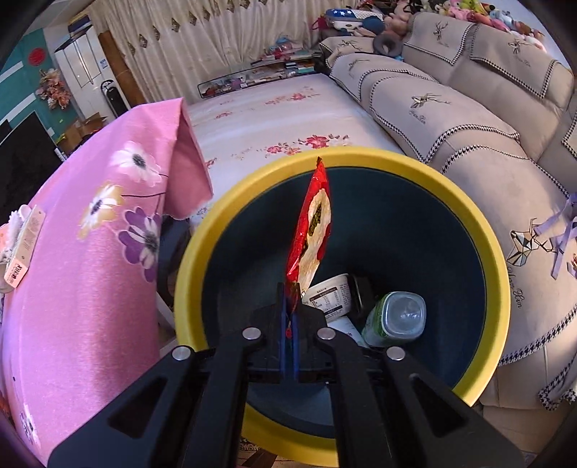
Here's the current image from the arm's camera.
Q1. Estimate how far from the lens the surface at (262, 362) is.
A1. Around 6.8 cm.

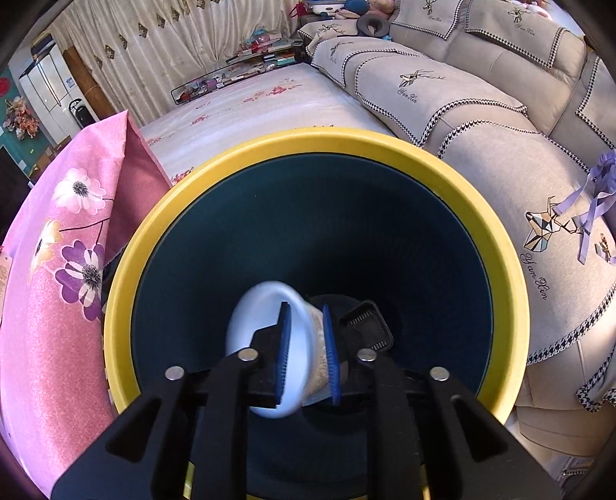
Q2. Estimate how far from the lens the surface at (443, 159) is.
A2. Around 53.7 cm.

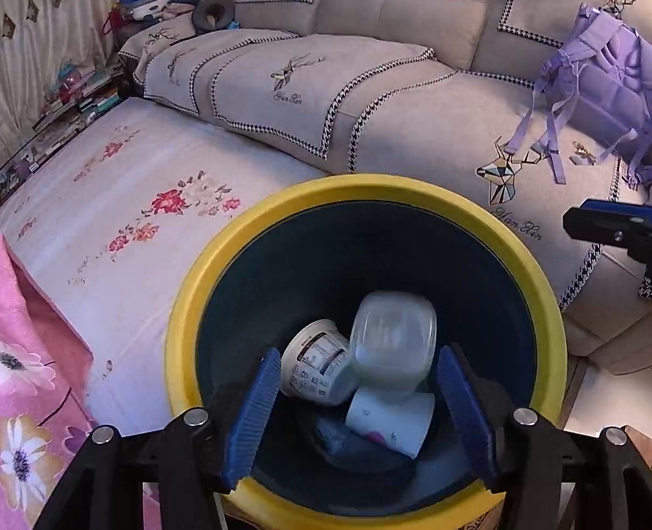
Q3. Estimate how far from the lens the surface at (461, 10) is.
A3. Around 79.7 cm.

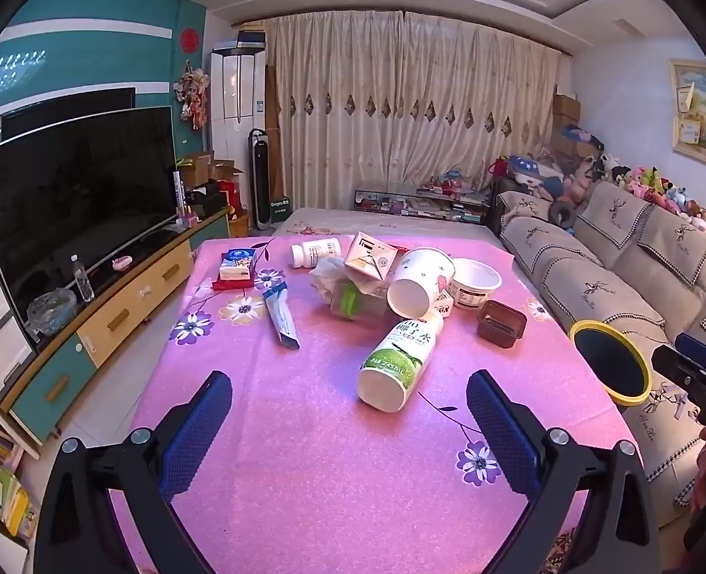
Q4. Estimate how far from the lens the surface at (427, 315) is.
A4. Around 34.0 cm.

